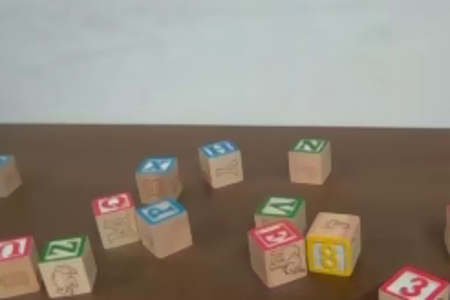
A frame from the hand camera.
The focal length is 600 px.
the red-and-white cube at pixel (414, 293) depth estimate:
337 millimeters
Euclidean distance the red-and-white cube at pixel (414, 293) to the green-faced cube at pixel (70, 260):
229 millimeters
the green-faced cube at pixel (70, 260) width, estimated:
35 millimeters
